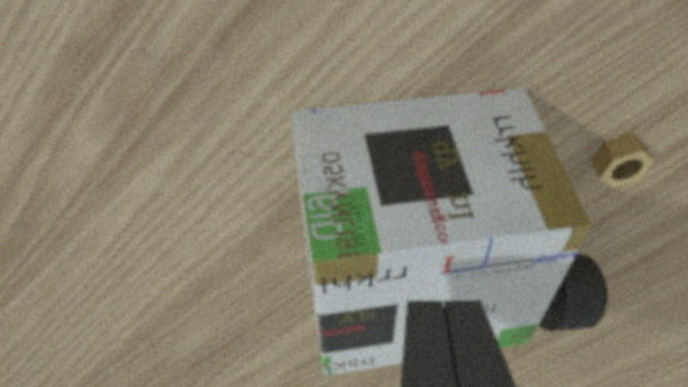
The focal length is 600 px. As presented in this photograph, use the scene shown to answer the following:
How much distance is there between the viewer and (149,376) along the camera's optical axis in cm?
28.0

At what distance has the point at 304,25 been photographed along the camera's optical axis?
146 millimetres

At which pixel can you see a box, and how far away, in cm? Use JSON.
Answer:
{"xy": [430, 217], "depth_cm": 14.2}

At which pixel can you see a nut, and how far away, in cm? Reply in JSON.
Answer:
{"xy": [618, 154], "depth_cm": 19.2}

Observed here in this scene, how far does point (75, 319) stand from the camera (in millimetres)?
232

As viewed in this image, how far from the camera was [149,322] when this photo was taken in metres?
0.242

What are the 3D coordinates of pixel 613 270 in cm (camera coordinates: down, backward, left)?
(3.5, -26.9, -12.4)

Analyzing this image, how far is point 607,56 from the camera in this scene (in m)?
0.168

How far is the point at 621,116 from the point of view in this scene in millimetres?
188

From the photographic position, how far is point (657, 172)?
21.5 cm

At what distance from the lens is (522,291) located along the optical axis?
0.160 m

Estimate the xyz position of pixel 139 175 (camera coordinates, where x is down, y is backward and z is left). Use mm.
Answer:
(-5, -178, 59)
